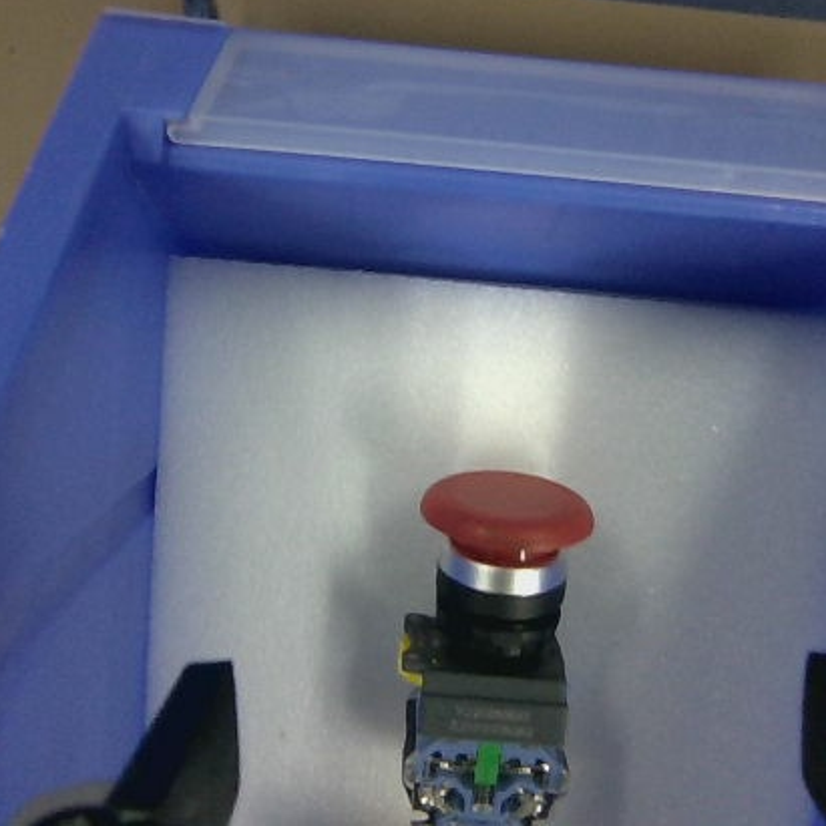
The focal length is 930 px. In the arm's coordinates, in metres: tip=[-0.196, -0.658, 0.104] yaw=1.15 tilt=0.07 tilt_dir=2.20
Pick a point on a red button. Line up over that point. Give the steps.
Red button: pixel (507, 519)
Where the gripper would land: (496, 604)
Offset right in the image ≈ 0.003 m
Offset up in the image ≈ 0.018 m
Image right, in the arm's axes = (cos(yaw), sin(yaw)) = (cos(1.15), sin(1.15)) = (0.408, 0.913)
Image up, in the arm's axes = (-sin(yaw), cos(yaw)) = (-0.913, 0.408)
Move = offset right · image right + offset up · image up = 0.003 · (0.408, 0.913) + 0.018 · (-0.913, 0.408) = (-0.015, 0.010) m
New position = tip + move = (-0.196, -0.658) + (-0.015, 0.010) = (-0.211, -0.648) m
Distance to move = √((-0.015)² + 0.010²) = 0.018 m
Already lined up (within 0.02 m)? 0.018 < 0.02, so yes
